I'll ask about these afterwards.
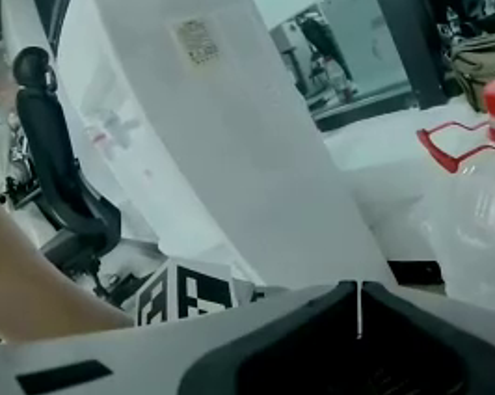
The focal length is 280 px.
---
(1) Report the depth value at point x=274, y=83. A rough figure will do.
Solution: 47 centimetres
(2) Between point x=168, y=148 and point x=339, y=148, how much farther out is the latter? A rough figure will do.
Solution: 36 centimetres
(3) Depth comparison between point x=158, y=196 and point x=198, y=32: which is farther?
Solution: point x=158, y=196
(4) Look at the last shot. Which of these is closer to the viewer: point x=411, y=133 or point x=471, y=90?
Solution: point x=471, y=90
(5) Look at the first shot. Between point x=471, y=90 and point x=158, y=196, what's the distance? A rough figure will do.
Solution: 60 centimetres
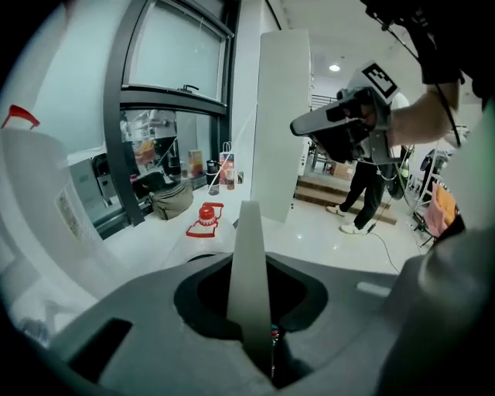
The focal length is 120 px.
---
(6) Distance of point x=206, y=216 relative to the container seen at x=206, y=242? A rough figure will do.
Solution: 11 centimetres
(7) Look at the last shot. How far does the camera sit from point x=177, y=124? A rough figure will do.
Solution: 76 centimetres
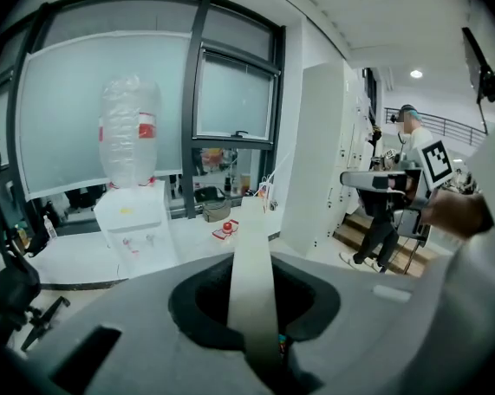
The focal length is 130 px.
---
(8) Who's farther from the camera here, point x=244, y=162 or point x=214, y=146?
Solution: point x=244, y=162
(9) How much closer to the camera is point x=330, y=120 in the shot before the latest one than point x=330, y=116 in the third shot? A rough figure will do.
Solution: 69 centimetres
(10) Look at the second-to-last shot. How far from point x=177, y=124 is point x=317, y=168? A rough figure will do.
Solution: 285 centimetres
